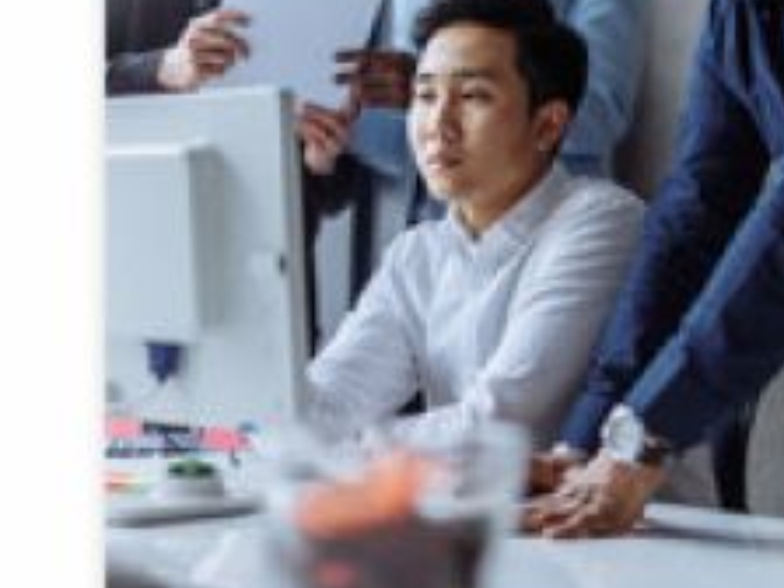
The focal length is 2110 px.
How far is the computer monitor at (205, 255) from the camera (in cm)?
182.5
